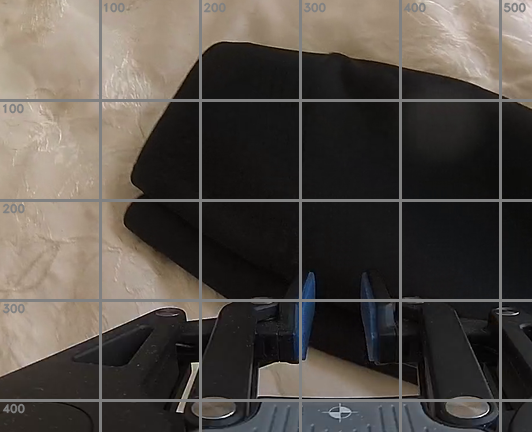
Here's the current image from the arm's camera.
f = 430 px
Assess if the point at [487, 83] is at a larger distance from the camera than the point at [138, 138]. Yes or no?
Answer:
no
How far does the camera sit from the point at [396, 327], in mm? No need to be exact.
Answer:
96
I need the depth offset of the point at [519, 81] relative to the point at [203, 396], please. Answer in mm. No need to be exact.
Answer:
150
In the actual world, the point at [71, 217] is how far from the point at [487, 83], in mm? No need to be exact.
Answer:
267
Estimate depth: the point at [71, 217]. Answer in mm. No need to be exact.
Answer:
248
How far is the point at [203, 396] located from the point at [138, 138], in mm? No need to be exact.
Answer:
226
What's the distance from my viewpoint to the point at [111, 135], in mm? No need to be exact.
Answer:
270
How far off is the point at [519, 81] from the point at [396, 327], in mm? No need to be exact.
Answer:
203
